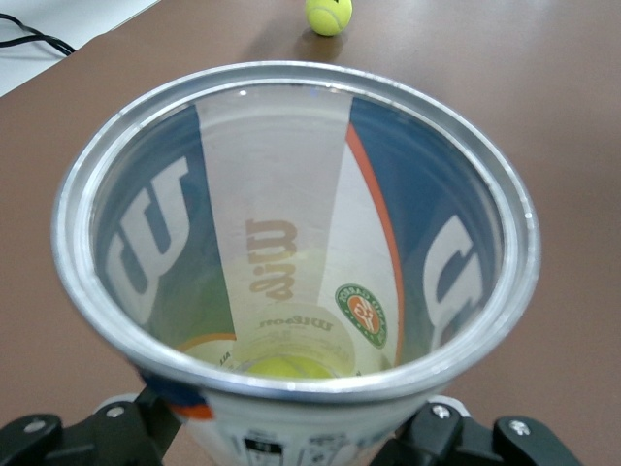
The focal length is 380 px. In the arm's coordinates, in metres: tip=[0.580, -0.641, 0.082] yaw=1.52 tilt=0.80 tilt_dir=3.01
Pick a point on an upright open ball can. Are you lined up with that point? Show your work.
Upright open ball can: at (292, 234)
Where the gripper would land, going straight down: (287, 427)
Gap right in the image: about 0.000 m
Gap up in the image: about 0.047 m
Image right, in the arm's axes = (cos(yaw), sin(yaw)) = (cos(1.52), sin(1.52)) = (0.051, 0.999)
Image up, in the arm's axes = (-sin(yaw), cos(yaw)) = (-0.999, 0.051)
Move = gap right * image right + gap up * image up = 0.000 * (0.051, 0.999) + 0.047 * (-0.999, 0.051) = (-0.047, 0.002) m
Goal = tip + move = (0.580, -0.641) + (-0.047, 0.002) = (0.533, -0.639) m
Distance to move = sqrt((-0.047)^2 + 0.002^2) = 0.047 m
Lined up (within 0.02 m)? 0.047 >= 0.02, so no
